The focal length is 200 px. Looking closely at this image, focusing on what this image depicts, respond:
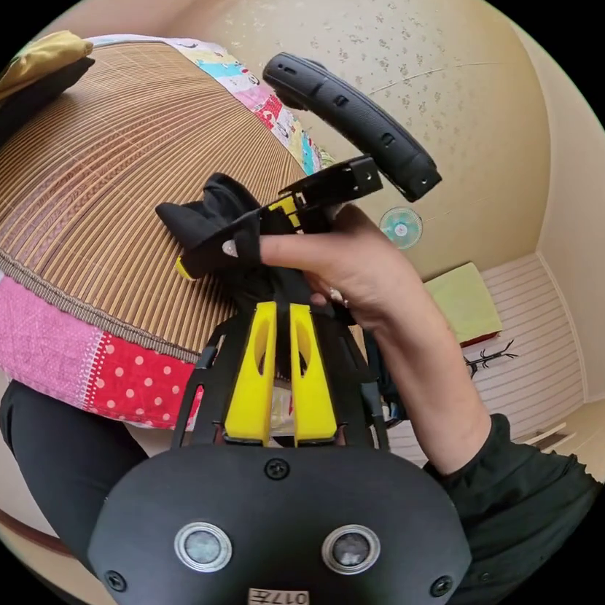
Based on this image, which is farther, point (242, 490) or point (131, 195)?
point (131, 195)

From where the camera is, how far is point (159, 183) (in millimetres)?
241

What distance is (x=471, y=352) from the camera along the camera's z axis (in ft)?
7.55

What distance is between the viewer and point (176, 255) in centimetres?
23.8

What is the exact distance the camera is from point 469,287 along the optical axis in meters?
2.38

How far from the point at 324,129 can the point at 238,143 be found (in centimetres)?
132.7

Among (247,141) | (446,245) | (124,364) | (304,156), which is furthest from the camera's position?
(446,245)

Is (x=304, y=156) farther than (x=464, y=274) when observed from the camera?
No

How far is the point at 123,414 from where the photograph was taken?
0.14 meters

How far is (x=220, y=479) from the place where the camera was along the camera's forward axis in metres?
0.04

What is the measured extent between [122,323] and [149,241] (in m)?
0.11

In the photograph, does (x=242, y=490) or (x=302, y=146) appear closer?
(x=242, y=490)

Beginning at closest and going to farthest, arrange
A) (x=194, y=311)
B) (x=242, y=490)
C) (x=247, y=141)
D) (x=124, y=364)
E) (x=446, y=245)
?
(x=242, y=490) < (x=124, y=364) < (x=194, y=311) < (x=247, y=141) < (x=446, y=245)

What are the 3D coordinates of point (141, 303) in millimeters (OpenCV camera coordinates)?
(-176, 0, 183)

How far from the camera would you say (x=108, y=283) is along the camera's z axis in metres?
0.15

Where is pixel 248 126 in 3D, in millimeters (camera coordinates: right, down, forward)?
(-181, -632, 563)

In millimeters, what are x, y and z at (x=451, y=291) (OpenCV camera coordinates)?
(2151, -167, 2539)

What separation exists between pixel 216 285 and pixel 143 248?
113mm

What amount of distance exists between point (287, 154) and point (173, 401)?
982 mm

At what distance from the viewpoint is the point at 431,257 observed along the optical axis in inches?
99.27

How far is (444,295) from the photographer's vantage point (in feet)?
8.50

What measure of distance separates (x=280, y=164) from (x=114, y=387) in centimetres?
81.1

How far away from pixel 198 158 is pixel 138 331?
0.36 metres
